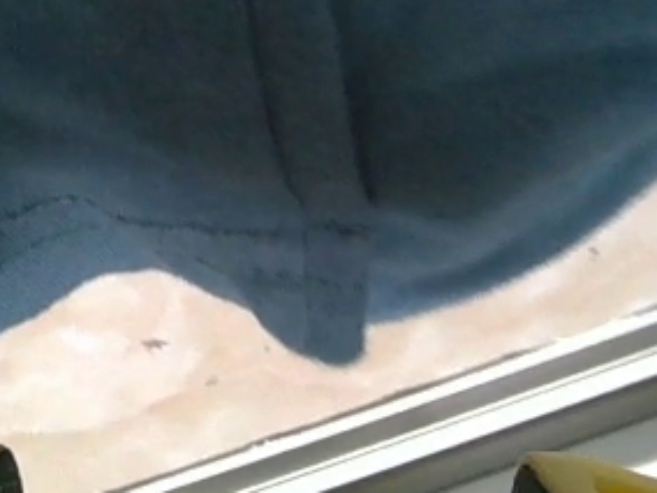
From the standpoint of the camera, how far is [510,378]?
16.9cm

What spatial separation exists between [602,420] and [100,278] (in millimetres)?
104

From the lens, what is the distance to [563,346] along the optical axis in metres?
0.168

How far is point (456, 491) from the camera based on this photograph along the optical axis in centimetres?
18.5

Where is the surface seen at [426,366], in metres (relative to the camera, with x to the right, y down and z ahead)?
(0.017, 0.020, 0.161)

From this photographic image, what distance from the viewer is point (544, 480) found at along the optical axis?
0.088m

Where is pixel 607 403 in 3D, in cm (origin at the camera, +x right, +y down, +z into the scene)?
(5.3, 2.9, 18.0)

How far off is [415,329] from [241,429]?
0.034 metres

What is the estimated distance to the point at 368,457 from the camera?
0.172 m

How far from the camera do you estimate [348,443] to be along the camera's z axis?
6.62 inches

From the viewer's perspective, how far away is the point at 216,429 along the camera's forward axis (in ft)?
0.512

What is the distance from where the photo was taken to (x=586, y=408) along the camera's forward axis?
18.0 centimetres

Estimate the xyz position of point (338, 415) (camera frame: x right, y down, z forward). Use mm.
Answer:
(2, 29, 163)

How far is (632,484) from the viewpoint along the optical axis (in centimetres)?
8.6
